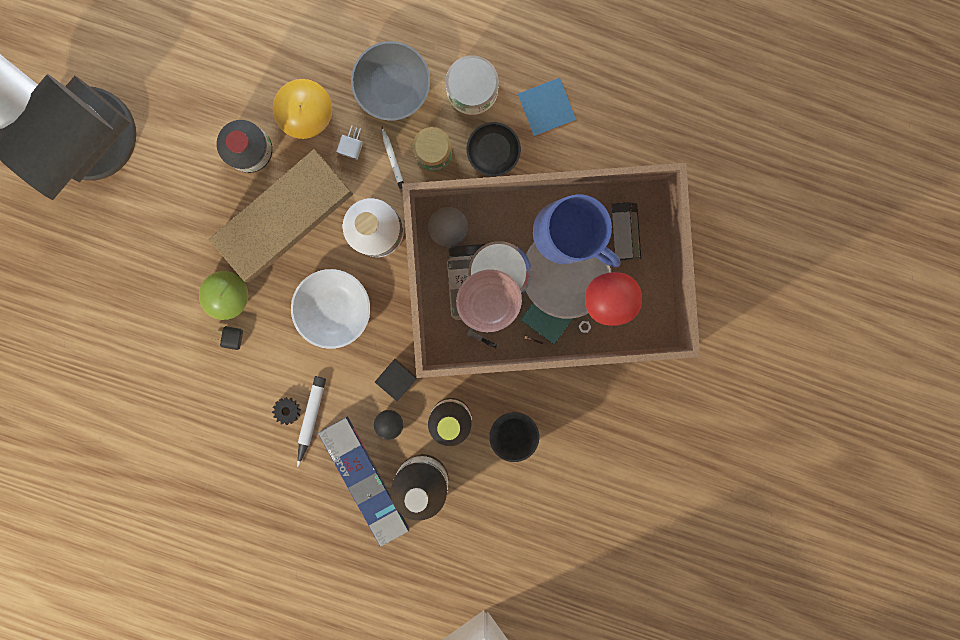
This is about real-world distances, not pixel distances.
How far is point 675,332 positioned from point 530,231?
25.4 cm

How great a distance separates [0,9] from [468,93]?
69.5cm

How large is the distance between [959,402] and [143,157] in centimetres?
122.8

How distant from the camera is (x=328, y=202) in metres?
2.90

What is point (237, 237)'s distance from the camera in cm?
290.2

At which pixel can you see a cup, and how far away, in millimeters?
(514, 437), 2983 millimeters

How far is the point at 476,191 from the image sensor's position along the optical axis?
293.2cm

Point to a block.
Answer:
[396,380]

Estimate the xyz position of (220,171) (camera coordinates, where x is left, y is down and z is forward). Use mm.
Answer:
(374, -214, 2983)

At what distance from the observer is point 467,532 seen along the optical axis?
9.804 feet

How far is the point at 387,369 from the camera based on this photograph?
2.94 m

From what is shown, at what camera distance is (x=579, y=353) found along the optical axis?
2983 millimetres

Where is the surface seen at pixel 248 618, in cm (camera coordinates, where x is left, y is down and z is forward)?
(33.4, 43.1, 298.9)

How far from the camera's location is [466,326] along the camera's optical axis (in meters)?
2.98

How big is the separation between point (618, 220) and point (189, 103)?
0.64 metres

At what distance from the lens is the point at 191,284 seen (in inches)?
117.49
